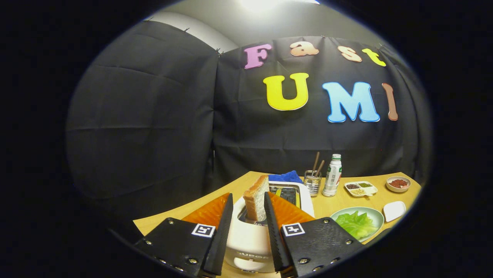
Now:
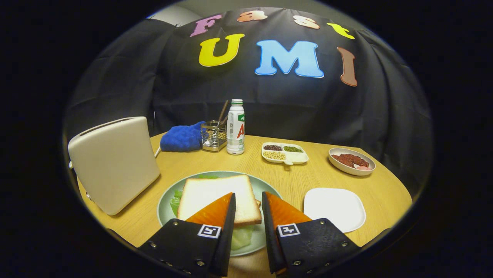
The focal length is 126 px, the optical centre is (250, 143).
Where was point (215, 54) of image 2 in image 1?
[284, 96]
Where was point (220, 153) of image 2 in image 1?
[318, 197]
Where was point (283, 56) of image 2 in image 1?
[348, 102]
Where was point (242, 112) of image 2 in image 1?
[340, 166]
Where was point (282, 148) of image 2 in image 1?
[359, 185]
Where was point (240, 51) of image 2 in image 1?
[309, 94]
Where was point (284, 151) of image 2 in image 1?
[361, 188]
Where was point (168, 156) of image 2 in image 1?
hidden
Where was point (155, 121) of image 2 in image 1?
[216, 160]
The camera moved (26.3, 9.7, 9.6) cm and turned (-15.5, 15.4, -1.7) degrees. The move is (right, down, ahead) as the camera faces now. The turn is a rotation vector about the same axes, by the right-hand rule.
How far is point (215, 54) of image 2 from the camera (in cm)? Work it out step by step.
In image 1: (284, 96)
Lens distortion: too large to triangulate
Estimated depth ~ 56.6 cm
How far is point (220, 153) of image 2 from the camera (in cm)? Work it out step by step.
In image 1: (318, 197)
Lens distortion: too large to triangulate
Estimated depth ~ 43.5 cm
